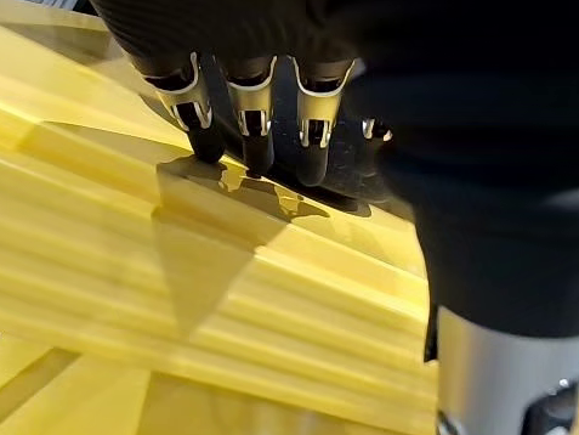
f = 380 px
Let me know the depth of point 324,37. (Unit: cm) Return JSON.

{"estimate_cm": 7.1}

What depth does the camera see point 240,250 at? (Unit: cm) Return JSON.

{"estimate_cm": 11.0}

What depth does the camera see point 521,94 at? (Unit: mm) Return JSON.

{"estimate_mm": 49}

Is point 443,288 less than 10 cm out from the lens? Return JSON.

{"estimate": true}

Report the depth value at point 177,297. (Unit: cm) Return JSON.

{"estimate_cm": 11.2}

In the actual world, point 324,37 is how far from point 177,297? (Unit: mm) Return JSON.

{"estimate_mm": 80}

